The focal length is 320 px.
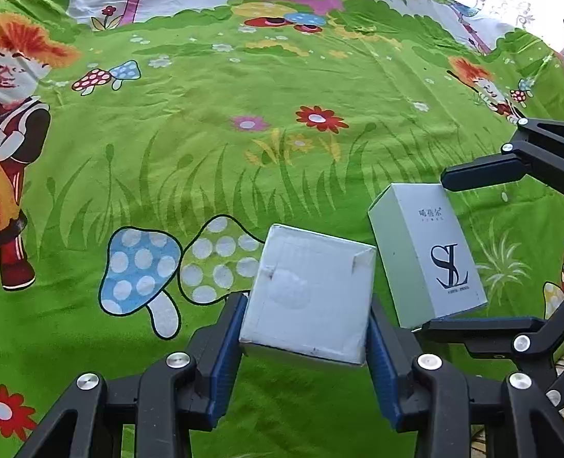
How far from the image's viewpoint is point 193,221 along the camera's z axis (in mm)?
177

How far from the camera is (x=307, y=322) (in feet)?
0.320

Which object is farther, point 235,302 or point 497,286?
point 497,286

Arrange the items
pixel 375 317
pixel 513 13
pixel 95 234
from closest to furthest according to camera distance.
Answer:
pixel 375 317
pixel 95 234
pixel 513 13

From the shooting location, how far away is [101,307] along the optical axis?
0.140 meters

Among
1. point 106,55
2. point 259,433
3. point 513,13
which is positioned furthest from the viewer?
point 513,13

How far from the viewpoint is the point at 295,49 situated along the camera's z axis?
0.951ft

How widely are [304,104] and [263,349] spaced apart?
0.207 metres

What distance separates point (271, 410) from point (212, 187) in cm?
13.0

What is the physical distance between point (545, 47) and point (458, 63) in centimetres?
21.6

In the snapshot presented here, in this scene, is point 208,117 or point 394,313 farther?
point 208,117

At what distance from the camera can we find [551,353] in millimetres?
81

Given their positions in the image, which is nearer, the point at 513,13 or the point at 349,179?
the point at 349,179

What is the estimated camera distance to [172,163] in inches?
7.57

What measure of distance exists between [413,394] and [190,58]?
292 millimetres

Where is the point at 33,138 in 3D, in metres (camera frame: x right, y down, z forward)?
(-0.188, -0.065, 0.177)

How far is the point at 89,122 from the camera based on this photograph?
0.195 meters

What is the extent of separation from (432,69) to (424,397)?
40.8 cm

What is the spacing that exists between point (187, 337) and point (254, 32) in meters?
0.306

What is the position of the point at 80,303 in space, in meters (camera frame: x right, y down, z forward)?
(-0.106, 0.039, 0.138)

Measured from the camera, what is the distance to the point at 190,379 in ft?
0.250

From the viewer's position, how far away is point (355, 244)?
11.2cm

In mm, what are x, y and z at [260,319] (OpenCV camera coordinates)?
(-7, 29, 97)
